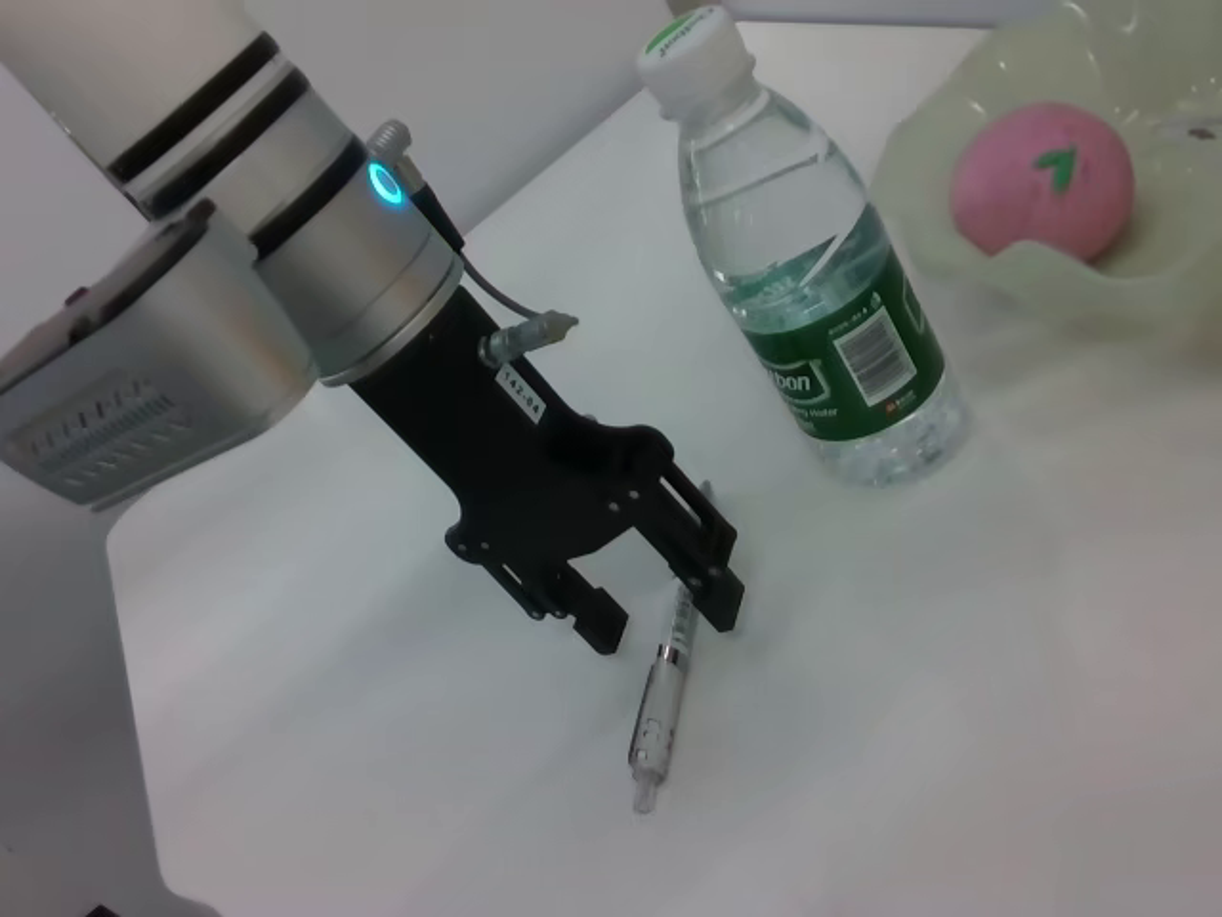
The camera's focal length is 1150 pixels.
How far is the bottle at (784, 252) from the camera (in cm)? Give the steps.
True size ≈ 5.9 cm
Edge pixels: (714, 290), (873, 206)
Size in the image = √((873 − 714)² + (290 − 206)²) = 180 px
Depth = focal length × true size / size in the image = 1150 × 5.9 / 180 = 37.7 cm
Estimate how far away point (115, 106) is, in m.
0.272
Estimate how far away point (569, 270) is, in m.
0.722
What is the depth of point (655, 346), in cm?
60.0
